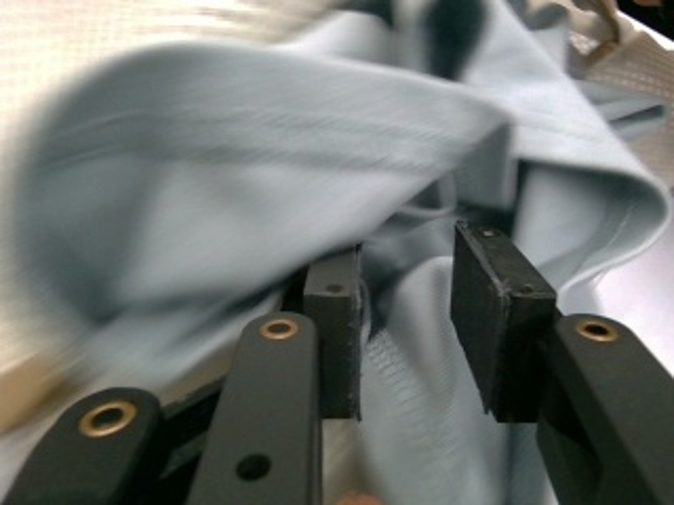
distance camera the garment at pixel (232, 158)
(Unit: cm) approx. 8.5 cm
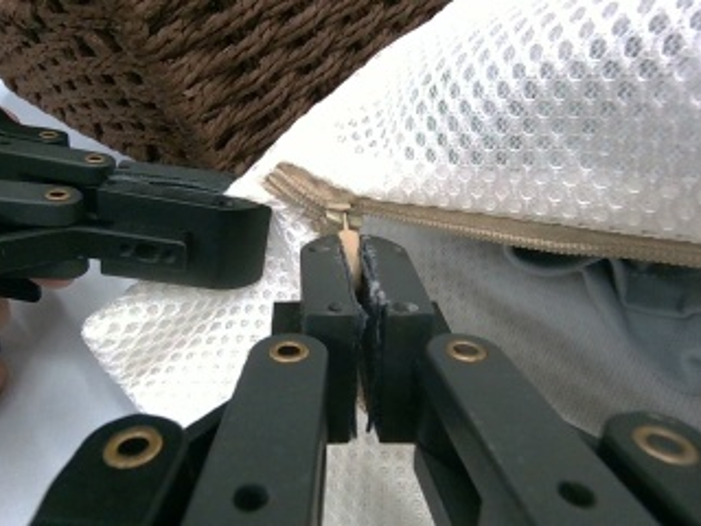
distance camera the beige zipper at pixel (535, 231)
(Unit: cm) approx. 8.6 cm
